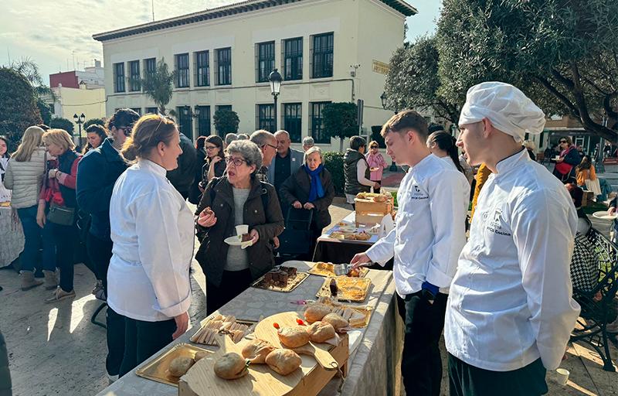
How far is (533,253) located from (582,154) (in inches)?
534

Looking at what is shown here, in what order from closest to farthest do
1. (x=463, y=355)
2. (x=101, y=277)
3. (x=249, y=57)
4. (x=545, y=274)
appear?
(x=545, y=274) < (x=463, y=355) < (x=101, y=277) < (x=249, y=57)

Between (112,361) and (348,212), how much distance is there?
25.9ft

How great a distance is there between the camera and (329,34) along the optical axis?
23188 millimetres

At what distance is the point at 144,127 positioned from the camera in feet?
7.16

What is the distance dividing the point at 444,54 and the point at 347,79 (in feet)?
48.5

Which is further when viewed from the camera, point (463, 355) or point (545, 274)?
point (463, 355)

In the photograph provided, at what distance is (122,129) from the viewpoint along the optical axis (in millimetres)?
3289

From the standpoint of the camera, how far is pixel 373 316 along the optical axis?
2.44 m

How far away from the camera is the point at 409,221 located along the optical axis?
2408 mm

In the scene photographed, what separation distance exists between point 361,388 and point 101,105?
59.4 m

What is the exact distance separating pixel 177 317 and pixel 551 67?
6959 millimetres

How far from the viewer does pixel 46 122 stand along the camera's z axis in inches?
1074

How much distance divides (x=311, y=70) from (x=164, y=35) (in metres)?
13.9

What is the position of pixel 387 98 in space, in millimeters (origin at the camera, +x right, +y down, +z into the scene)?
(4010, -5077, 19438)

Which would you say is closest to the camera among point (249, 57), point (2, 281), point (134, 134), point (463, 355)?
point (463, 355)

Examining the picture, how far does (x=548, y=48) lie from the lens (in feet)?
19.9

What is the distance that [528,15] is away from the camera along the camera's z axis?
20.4 feet

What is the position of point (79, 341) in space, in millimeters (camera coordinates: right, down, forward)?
(-2331, 1458, 3867)

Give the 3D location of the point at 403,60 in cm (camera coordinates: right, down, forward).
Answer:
(468, -678, 1880)

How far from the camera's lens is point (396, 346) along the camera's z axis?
2.90m

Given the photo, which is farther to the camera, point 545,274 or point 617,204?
point 617,204

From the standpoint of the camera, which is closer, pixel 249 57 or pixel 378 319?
pixel 378 319
